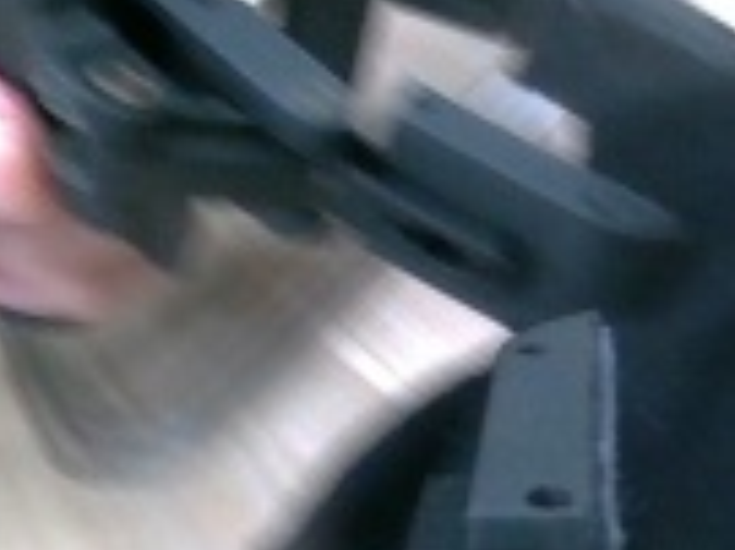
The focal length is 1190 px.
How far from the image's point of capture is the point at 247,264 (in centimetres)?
26.8

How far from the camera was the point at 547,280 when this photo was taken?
0.138m

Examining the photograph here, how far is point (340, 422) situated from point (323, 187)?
3.05 inches

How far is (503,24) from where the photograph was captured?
196mm

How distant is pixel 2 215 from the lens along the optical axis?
175 mm

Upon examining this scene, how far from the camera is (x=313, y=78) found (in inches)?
6.02

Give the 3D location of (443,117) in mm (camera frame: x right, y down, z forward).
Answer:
(10, -19, 144)

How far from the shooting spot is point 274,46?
15.7 centimetres

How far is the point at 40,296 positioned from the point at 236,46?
8.1 centimetres

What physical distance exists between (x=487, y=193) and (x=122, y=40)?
5.1cm

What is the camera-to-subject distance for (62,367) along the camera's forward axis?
279 mm

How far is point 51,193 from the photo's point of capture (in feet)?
0.562

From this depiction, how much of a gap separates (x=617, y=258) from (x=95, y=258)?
0.107m

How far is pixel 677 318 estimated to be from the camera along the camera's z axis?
0.127m

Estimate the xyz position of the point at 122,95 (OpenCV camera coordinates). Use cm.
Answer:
(-2.7, -2.1, 14.7)

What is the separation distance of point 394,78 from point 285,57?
12.8 cm

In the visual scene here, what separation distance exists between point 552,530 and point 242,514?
16.1 centimetres

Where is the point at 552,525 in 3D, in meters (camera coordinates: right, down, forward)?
(0.011, 0.014, 0.066)
